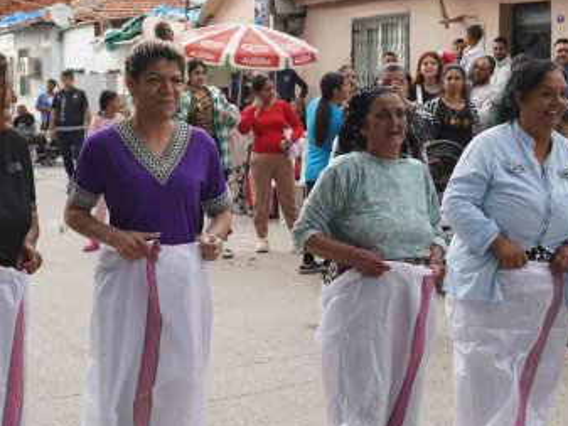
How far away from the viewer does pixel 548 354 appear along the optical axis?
511cm

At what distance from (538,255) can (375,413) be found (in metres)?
1.06

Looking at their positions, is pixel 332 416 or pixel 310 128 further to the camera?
pixel 310 128

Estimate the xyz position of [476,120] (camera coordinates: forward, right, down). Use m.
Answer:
(9.51, 1.54, -0.74)

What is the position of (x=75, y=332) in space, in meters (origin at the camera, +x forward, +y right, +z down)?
(8.41, -1.51, 0.86)

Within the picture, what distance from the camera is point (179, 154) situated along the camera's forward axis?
14.3 feet

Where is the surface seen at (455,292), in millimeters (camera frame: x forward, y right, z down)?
(5001, 730, 338)

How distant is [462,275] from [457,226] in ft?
0.81

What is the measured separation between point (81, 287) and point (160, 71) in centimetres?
620

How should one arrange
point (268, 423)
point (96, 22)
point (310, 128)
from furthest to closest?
point (96, 22), point (310, 128), point (268, 423)

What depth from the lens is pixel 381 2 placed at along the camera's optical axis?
17.7 metres

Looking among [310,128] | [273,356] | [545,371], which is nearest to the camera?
[545,371]

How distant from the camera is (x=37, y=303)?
31.1 ft

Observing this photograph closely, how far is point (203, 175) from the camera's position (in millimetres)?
4434

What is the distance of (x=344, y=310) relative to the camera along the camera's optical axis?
14.7 feet

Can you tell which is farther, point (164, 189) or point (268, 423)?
point (268, 423)

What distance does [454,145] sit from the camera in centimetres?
924

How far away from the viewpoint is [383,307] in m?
4.46

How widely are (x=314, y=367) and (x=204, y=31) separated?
962 centimetres

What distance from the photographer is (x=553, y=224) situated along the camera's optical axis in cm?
492

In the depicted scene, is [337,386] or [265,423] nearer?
[337,386]

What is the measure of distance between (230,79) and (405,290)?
16.7 meters

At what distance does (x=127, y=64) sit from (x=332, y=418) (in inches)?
61.5
